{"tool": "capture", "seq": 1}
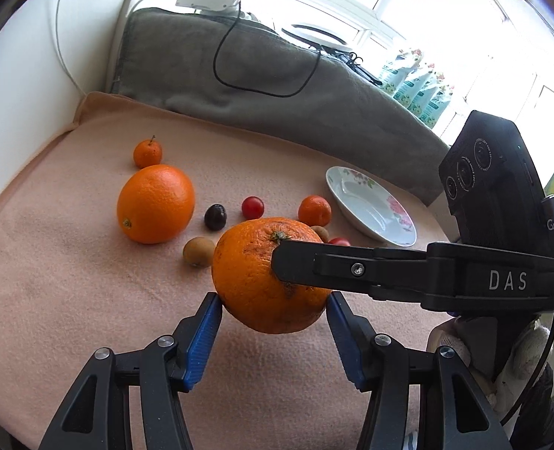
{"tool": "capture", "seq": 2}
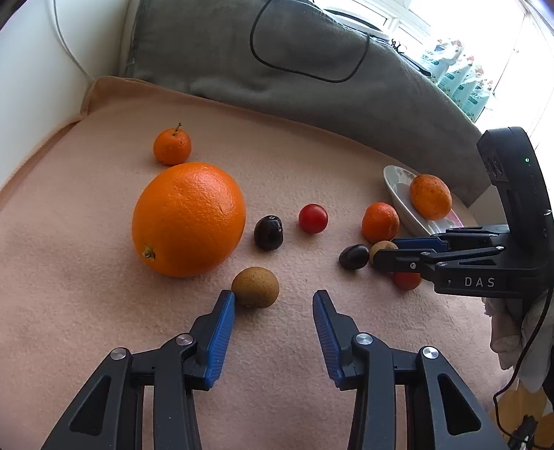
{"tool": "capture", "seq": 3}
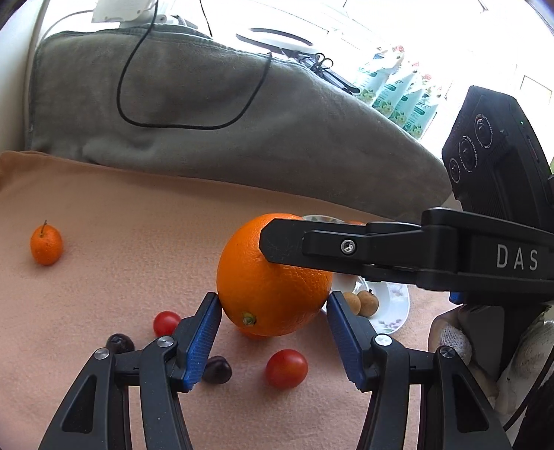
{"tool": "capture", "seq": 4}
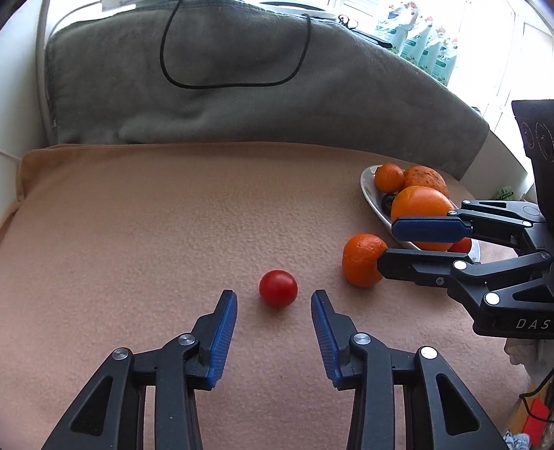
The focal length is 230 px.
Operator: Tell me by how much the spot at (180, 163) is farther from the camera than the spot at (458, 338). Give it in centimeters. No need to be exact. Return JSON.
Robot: {"answer_cm": 10}
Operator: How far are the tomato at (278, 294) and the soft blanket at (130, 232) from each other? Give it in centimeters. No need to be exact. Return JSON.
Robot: {"answer_cm": 13}
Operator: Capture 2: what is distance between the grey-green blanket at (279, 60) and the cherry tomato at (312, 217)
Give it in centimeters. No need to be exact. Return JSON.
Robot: {"answer_cm": 23}
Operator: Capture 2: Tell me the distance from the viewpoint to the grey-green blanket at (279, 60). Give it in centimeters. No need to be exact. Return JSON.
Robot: {"answer_cm": 25}
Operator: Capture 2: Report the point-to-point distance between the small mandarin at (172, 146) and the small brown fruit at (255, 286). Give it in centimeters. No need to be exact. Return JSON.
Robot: {"answer_cm": 15}
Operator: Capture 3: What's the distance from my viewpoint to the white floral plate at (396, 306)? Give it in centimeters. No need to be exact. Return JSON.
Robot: {"answer_cm": 24}
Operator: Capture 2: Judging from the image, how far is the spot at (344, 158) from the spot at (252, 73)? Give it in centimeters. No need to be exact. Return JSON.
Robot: {"answer_cm": 18}
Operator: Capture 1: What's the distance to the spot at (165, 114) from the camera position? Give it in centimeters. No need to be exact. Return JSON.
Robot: {"answer_cm": 32}
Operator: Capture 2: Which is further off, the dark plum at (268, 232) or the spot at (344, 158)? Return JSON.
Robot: {"answer": "spot at (344, 158)"}
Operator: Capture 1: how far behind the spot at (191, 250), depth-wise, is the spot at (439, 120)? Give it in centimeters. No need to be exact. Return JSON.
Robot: {"answer_cm": 38}
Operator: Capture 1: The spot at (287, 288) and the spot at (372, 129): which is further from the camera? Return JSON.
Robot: {"answer": "spot at (372, 129)"}
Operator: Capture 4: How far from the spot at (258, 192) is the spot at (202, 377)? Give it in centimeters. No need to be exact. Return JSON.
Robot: {"answer_cm": 19}
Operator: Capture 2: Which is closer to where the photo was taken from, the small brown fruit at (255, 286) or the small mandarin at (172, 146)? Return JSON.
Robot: {"answer": "small brown fruit"}
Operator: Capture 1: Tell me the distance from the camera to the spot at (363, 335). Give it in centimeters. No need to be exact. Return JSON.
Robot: {"answer_cm": 8}
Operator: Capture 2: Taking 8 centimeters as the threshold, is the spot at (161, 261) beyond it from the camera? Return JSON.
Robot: {"answer": true}
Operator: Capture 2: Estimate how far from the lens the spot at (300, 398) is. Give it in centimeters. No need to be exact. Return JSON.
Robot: {"answer_cm": 10}
